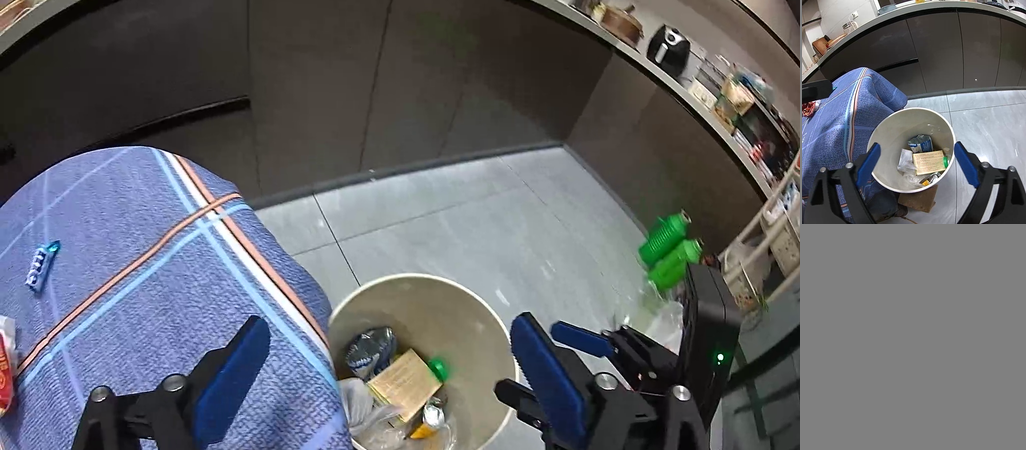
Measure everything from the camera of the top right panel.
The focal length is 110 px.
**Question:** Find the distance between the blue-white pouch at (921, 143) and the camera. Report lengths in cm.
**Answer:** Roughly 32.4 centimetres.

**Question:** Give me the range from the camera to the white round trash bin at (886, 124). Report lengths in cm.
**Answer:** Roughly 27.0 centimetres.

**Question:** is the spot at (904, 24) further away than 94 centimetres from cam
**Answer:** No.

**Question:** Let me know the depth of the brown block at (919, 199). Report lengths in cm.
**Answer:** Roughly 29.8 centimetres.

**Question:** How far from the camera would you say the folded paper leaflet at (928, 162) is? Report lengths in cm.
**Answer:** Roughly 30.8 centimetres.

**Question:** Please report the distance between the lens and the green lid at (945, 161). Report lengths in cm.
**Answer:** Roughly 31.0 centimetres.

